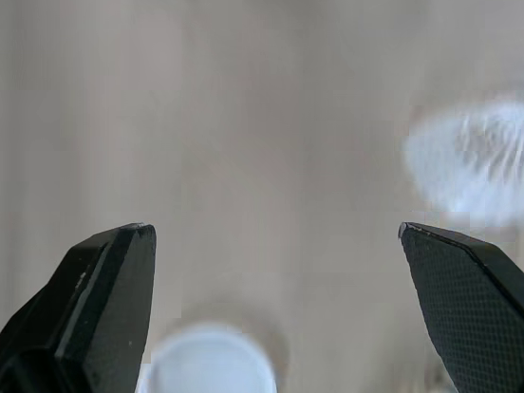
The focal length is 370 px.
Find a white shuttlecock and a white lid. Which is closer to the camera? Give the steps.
White shuttlecock: at (473, 159), depth ≈ 20.3 cm
White lid: at (209, 374), depth ≈ 17.5 cm
Comparison: 17.5 < 20.3
Closer: white lid
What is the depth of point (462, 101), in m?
0.203
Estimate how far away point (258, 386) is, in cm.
17.9
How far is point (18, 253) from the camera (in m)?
0.166
